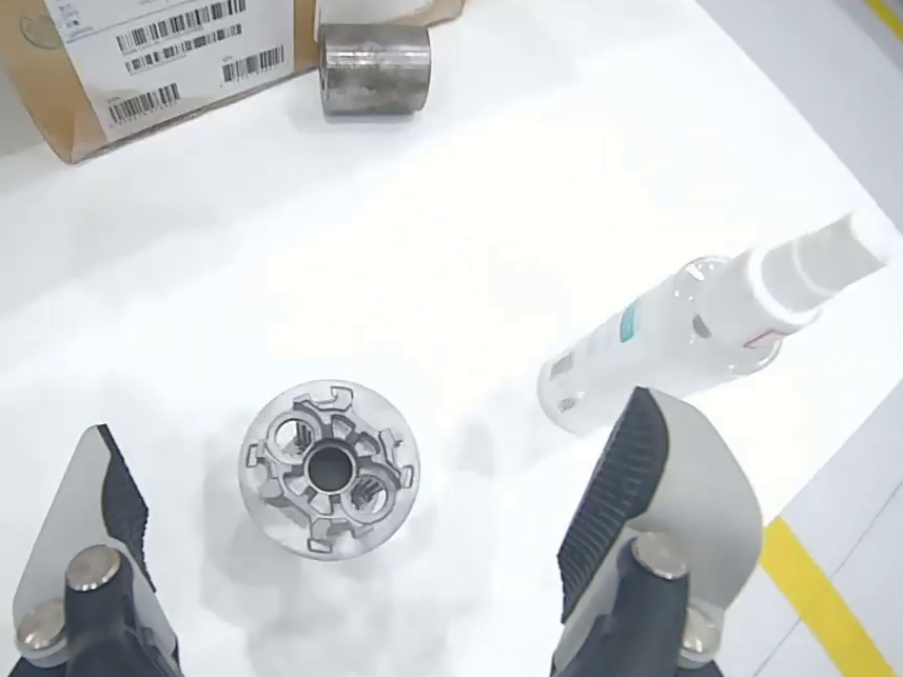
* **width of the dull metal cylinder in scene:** 0.054 meters
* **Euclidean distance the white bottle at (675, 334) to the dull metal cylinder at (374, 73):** 0.182 meters
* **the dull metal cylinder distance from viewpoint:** 0.235 meters
